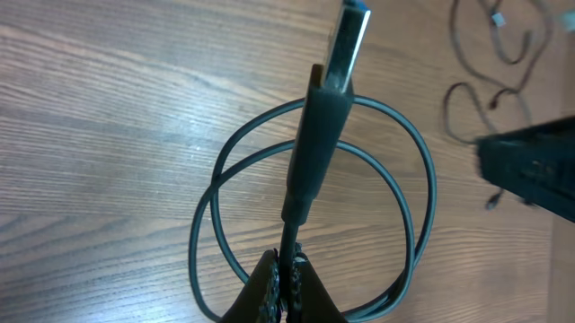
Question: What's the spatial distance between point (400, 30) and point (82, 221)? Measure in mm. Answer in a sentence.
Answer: They're about 501 mm apart.

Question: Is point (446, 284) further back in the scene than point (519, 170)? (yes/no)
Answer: Yes.

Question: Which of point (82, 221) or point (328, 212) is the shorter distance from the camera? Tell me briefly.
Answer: point (82, 221)

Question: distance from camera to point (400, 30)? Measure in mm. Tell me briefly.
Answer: Somewhere near 469 mm.

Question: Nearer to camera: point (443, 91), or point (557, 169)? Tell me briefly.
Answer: Point (557, 169), by the look of it.

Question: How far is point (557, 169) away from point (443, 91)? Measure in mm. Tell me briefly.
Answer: Around 425 mm.

